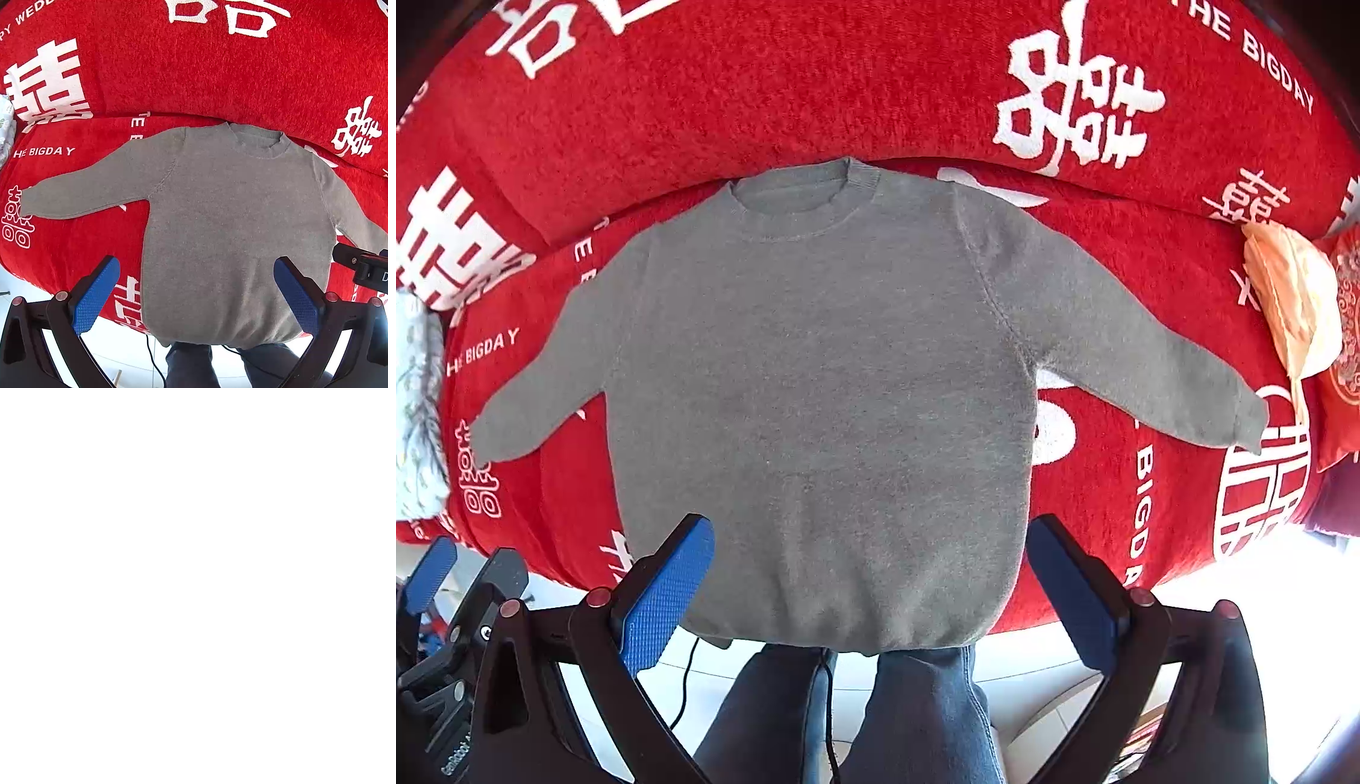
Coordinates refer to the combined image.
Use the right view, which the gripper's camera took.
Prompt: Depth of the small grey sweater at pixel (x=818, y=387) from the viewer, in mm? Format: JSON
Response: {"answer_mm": 328}

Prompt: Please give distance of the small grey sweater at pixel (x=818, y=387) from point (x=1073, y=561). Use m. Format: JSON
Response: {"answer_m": 0.272}

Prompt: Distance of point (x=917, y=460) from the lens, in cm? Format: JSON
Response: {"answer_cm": 32.2}

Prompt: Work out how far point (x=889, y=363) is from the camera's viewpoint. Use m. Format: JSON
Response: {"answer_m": 0.327}

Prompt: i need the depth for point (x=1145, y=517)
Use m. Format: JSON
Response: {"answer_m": 0.329}

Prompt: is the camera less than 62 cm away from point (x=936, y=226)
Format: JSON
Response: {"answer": true}

